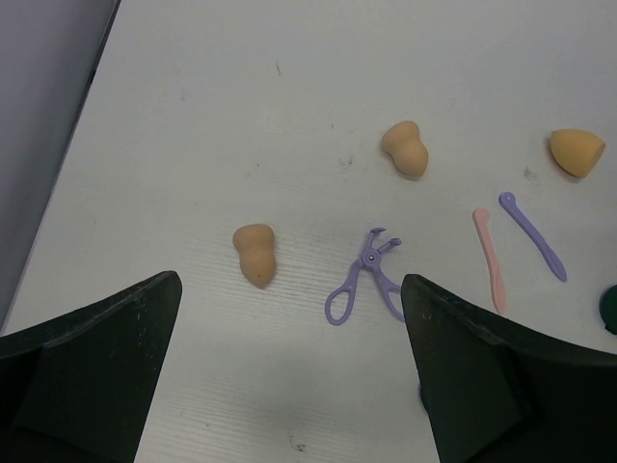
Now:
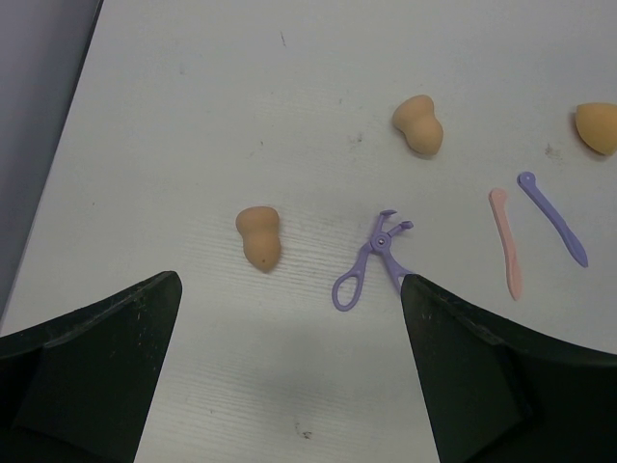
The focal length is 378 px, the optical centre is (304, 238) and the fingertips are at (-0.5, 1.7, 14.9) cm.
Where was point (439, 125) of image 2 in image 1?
[424, 149]
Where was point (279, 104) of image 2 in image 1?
[274, 128]
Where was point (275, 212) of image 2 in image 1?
[270, 230]
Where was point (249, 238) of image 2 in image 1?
[245, 255]
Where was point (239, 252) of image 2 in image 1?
[235, 268]
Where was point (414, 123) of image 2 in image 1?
[401, 147]
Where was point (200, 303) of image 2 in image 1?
[196, 317]
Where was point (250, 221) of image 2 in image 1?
[246, 238]
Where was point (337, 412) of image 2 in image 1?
[330, 425]
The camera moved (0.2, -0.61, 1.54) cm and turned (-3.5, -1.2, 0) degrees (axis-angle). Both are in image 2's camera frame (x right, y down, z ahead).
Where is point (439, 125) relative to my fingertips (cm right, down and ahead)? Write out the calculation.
In image 1: (424, 149)
Lens distortion: small
Without the rotation = (424, 149) rotated by (3.5, 1.2, 0) degrees = (435, 124)
Disparity in x = 435 - 439 = -4 px, too small to triangulate
Depth ~ 34.2 cm
Right of the camera = (x - centre x) * depth / focal length = (439 - 304) * 34.2 / 378 = 12.2 cm
Down from the camera = (y - centre y) * depth / focal length = (125 - 238) * 34.2 / 378 = -10.2 cm
Offset = (right, down, depth) - fingertips = (12.2, -10.2, 34.2) - (-0.5, 1.7, 14.9) = (12.7, -11.9, 19.3) cm
Between the fingers? no
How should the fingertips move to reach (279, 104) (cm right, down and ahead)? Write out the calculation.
In image 1: (274, 128)
Lens distortion: small
Without the rotation = (274, 128) rotated by (3.5, 1.2, 0) degrees = (281, 103)
Disparity in x = 281 - 279 = 2 px, too small to triangulate
Depth ~ 37.3 cm
Right of the camera = (x - centre x) * depth / focal length = (279 - 304) * 37.3 / 378 = -2.5 cm
Down from the camera = (y - centre y) * depth / focal length = (104 - 238) * 37.3 / 378 = -13.2 cm
Offset = (right, down, depth) - fingertips = (-2.5, -13.2, 37.3) - (-0.5, 1.7, 14.9) = (-2.0, -14.9, 22.4) cm
Between the fingers? no
